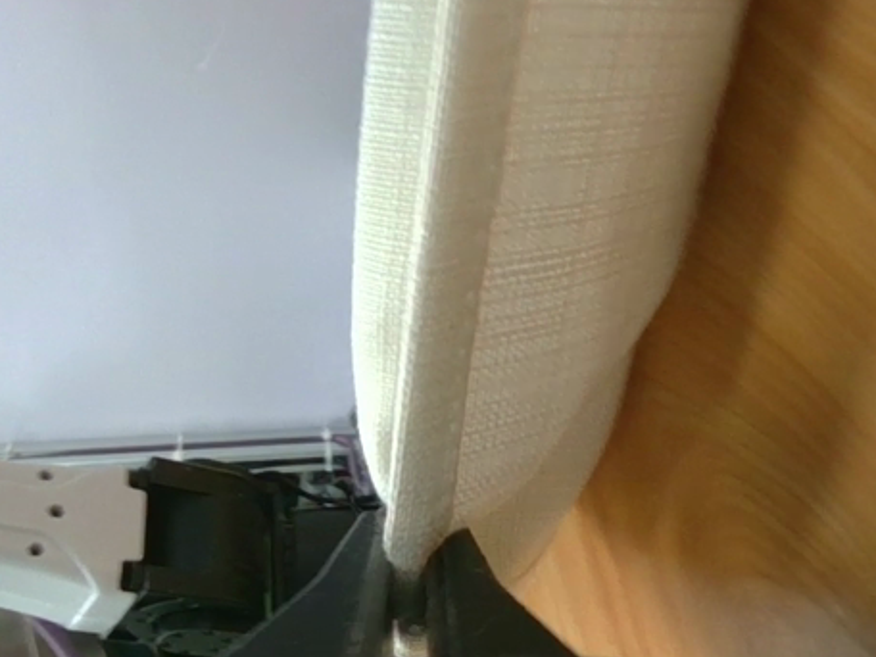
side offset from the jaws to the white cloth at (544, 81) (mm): right 17
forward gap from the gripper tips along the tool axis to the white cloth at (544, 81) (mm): 13
